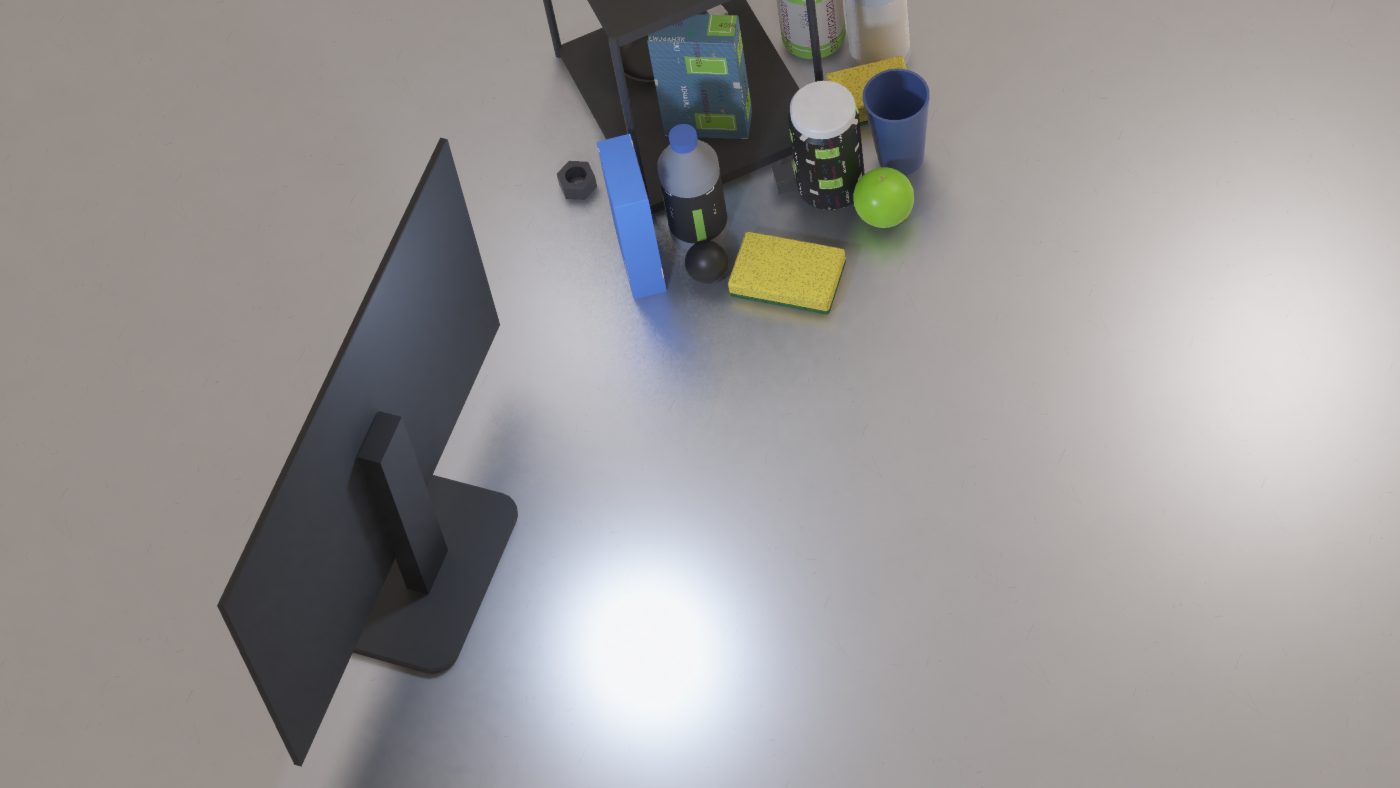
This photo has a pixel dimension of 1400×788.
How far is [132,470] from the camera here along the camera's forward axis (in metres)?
3.479

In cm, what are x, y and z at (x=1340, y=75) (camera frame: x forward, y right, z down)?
(359.3, 71.8, -35.7)

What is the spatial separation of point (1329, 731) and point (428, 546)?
0.931 metres

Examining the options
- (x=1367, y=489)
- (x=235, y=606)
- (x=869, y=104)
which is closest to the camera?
(x=235, y=606)

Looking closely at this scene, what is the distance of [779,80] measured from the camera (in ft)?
11.975

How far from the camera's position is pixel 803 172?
138.51 inches

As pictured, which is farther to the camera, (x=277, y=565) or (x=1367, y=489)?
(x=1367, y=489)

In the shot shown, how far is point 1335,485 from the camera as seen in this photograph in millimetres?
3318

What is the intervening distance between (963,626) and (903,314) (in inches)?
15.28

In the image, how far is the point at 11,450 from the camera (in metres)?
3.509

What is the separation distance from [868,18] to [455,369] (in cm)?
63.4

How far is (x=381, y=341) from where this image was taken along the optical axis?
311.9cm

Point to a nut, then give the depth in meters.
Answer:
(574, 172), 3.619 meters

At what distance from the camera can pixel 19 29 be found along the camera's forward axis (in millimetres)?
3827

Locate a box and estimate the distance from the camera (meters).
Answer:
[631, 216], 3.401 meters

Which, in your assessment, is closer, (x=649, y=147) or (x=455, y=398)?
(x=455, y=398)

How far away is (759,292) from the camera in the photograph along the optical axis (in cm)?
349.4

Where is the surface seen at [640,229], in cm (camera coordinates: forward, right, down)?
(342.4, -6.4, -17.6)

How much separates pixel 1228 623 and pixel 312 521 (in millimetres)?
931
